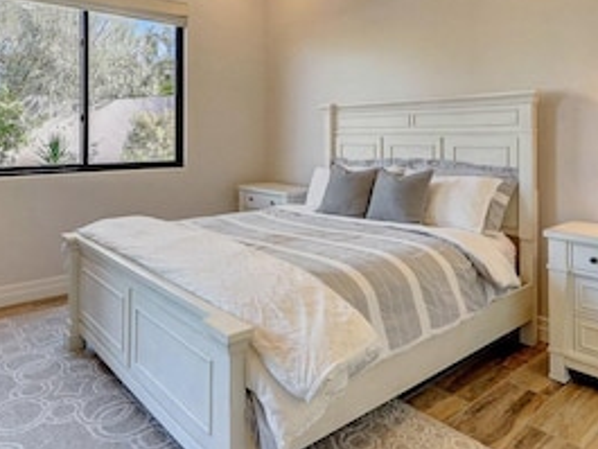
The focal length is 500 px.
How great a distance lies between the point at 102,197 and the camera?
12.8ft

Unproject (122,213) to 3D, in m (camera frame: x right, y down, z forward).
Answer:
(-1.47, -0.13, 4.03)

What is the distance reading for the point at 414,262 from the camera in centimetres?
249

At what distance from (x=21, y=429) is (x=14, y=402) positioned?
9.0 inches

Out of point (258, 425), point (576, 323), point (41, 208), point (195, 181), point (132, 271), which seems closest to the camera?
point (258, 425)

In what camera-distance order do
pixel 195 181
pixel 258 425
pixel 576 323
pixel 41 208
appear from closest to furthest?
pixel 258 425
pixel 576 323
pixel 41 208
pixel 195 181

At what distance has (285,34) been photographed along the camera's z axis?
4595 millimetres

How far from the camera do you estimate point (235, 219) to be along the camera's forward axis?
3.24 meters

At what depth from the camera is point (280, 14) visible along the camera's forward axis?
4599 mm

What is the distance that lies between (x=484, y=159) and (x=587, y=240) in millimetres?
849

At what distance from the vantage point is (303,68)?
4495 mm

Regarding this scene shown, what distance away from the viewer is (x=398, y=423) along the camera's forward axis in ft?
8.14

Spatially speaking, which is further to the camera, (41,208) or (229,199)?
(229,199)

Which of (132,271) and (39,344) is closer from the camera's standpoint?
(132,271)

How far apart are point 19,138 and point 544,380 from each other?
144 inches

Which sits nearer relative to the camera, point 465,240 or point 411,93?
point 465,240

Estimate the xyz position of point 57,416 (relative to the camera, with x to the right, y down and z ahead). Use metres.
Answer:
(-1.10, 0.82, 2.33)

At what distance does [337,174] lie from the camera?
3528 mm

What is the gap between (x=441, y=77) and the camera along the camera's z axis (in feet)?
11.6

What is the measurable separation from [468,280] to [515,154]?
972 mm

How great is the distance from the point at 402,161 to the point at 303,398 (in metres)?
2.37

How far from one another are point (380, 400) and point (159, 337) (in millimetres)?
950

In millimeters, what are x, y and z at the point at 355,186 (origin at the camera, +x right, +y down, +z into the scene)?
(343, -300, 3408)
